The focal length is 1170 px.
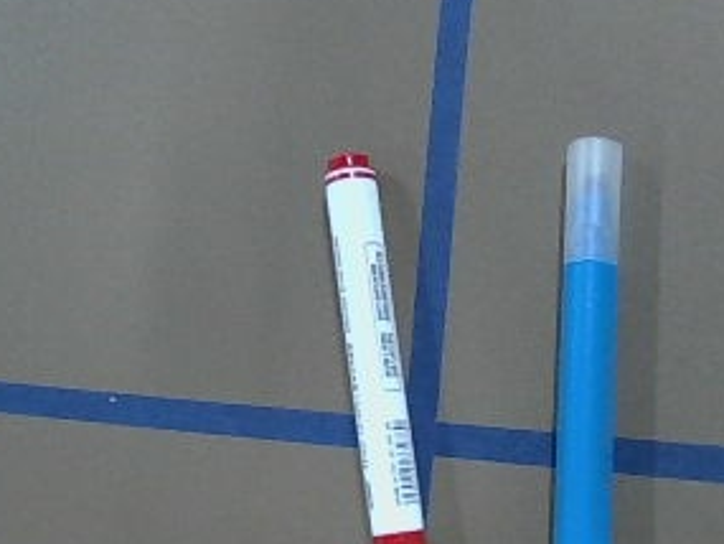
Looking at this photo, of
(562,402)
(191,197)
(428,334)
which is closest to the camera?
(562,402)

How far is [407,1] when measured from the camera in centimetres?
37.3

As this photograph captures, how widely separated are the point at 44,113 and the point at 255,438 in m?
0.138

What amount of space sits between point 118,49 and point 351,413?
0.151m

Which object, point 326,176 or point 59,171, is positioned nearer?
point 326,176

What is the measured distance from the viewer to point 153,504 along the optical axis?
36.5 cm

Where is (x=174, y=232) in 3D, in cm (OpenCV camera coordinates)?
(-6.0, -1.2, 38.3)

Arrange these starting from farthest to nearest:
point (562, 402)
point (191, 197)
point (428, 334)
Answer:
point (191, 197), point (428, 334), point (562, 402)

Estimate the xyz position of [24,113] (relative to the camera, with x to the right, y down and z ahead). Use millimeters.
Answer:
(-115, -54, 412)

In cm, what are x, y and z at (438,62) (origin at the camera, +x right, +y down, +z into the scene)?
(2.4, -6.4, 36.5)

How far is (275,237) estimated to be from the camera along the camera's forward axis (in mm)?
371

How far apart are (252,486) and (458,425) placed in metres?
0.067

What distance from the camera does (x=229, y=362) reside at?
0.367 metres

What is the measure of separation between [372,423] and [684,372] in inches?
3.49

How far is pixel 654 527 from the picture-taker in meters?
0.314

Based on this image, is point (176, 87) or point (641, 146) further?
point (176, 87)

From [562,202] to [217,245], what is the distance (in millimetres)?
111

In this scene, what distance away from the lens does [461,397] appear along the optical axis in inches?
13.39

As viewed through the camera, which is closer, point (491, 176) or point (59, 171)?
point (491, 176)

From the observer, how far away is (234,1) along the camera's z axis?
393 mm

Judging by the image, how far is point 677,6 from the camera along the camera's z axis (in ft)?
1.128

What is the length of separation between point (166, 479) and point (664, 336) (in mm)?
158

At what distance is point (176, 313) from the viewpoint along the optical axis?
376 millimetres
